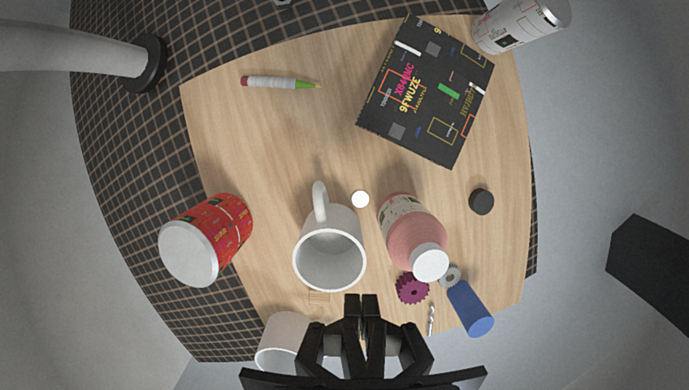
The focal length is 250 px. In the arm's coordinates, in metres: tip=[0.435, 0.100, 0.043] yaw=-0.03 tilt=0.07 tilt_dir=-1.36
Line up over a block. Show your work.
Block: pixel (318, 297)
Where the gripper would land: (354, 241)
Gap right in the picture ~ -0.040 m
Gap up in the picture ~ -0.109 m
Picture right, in the arm's axes = (cos(yaw), sin(yaw)) = (cos(-0.03), sin(-0.03)) = (1.000, -0.030)
Picture up, in the arm's axes = (-sin(yaw), cos(yaw)) = (0.030, 1.000)
Move = gap right * picture right + gap up * picture up = -0.040 * (1.000, -0.030) + (-0.109) * (0.030, 1.000) = (-0.043, -0.108) m
Goal = tip + move = (0.435, 0.100) + (-0.043, -0.108) = (0.392, -0.008) m
Length of the move = sqrt((-0.043)**2 + (-0.108)**2) = 0.116 m
Lined up already (within 0.02 m)? 0.116 >= 0.02, so no
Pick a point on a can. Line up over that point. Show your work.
Can: pixel (205, 239)
Where the gripper would land: (354, 241)
Gap right in the picture ~ -0.133 m
Gap up in the picture ~ 0.007 m
Picture right, in the arm's axes = (cos(yaw), sin(yaw)) = (cos(-0.03), sin(-0.03)) = (1.000, -0.030)
Picture up, in the arm's axes = (-sin(yaw), cos(yaw)) = (0.030, 1.000)
Move = gap right * picture right + gap up * picture up = -0.133 * (1.000, -0.030) + 0.007 * (0.030, 1.000) = (-0.133, 0.011) m
Goal = tip + move = (0.435, 0.100) + (-0.133, 0.011) = (0.302, 0.111) m
Length of the move = sqrt((-0.133)**2 + 0.011**2) = 0.133 m
Lined up already (within 0.02 m)? 0.133 >= 0.02, so no
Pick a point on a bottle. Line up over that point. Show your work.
Bottle: pixel (413, 236)
Where the gripper would land: (354, 241)
Gap right in the picture ~ 0.048 m
Gap up in the picture ~ 0.015 m
Picture right, in the arm's axes = (cos(yaw), sin(yaw)) = (cos(-0.03), sin(-0.03)) = (1.000, -0.030)
Picture up, in the arm's axes = (-sin(yaw), cos(yaw)) = (0.030, 1.000)
Move = gap right * picture right + gap up * picture up = 0.048 * (1.000, -0.030) + 0.015 * (0.030, 1.000) = (0.048, 0.014) m
Goal = tip + move = (0.435, 0.100) + (0.048, 0.014) = (0.483, 0.114) m
Length of the move = sqrt(0.048**2 + 0.014**2) = 0.050 m
Lined up already (within 0.02 m)? 0.050 >= 0.02, so no
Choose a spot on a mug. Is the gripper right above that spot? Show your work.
Mug: pixel (328, 249)
Where the gripper would land: (354, 241)
Gap right in the picture ~ -0.028 m
Gap up in the picture ~ -0.050 m
Picture right, in the arm's axes = (cos(yaw), sin(yaw)) = (cos(-0.03), sin(-0.03)) = (1.000, -0.030)
Picture up, in the arm's axes = (-sin(yaw), cos(yaw)) = (0.030, 1.000)
Move = gap right * picture right + gap up * picture up = -0.028 * (1.000, -0.030) + (-0.050) * (0.030, 1.000) = (-0.030, -0.049) m
Goal = tip + move = (0.435, 0.100) + (-0.030, -0.049) = (0.405, 0.051) m
Length of the move = sqrt((-0.030)**2 + (-0.049)**2) = 0.057 m
Lined up (within 0.02 m)? 0.057 >= 0.02, so no
